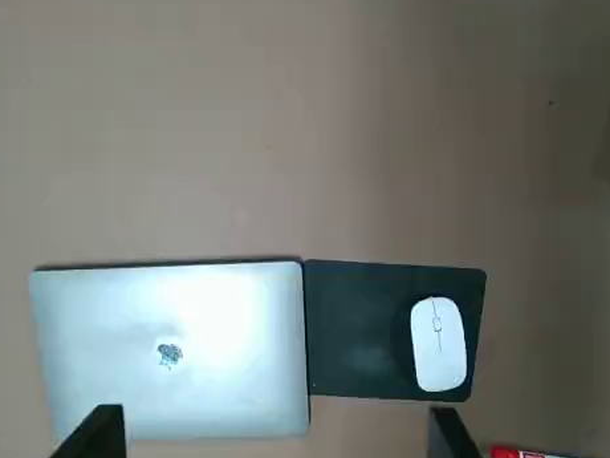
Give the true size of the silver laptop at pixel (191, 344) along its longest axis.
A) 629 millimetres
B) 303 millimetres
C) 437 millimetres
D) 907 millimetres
B

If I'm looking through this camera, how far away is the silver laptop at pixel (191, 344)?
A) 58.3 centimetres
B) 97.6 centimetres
A

